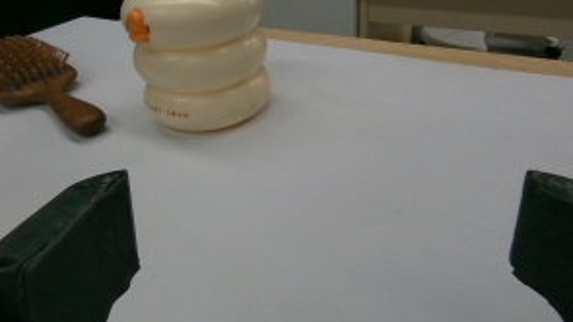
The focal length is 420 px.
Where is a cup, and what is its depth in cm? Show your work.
Position in the image: (197, 49)
Opposite edges: (135, 60), (264, 47)
Apparent span = sqrt((264 - 135)^2 + (60 - 47)^2) = 130 px
Actual span: about 9.4 cm
Distance from the camera = focal length * actual span / apparent span = 420 * 9.4 / 130 = 30.4 cm
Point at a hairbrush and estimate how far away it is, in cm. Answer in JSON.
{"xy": [35, 76], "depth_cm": 39.8}
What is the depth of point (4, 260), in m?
0.060
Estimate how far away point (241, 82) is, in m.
0.318
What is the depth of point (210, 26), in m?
0.280
